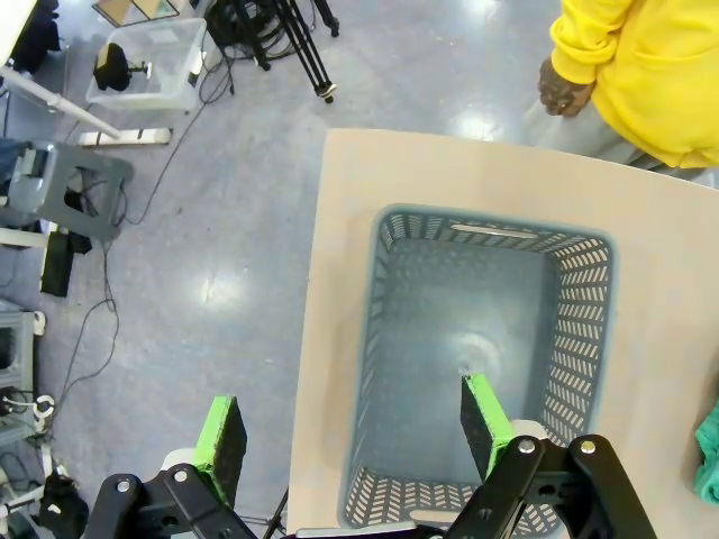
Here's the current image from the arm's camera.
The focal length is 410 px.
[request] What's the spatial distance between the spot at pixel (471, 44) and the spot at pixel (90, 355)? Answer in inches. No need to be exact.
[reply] ~79 inches
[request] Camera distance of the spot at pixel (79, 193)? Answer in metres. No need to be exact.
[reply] It's about 1.51 metres away.
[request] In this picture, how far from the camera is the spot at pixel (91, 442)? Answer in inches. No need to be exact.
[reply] Maybe 57 inches.
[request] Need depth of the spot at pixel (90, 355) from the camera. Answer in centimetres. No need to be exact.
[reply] I'd estimate 146 centimetres.
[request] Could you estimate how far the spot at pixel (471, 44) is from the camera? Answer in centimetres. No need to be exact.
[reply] Maybe 134 centimetres.
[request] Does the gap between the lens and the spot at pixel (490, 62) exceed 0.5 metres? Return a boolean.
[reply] true
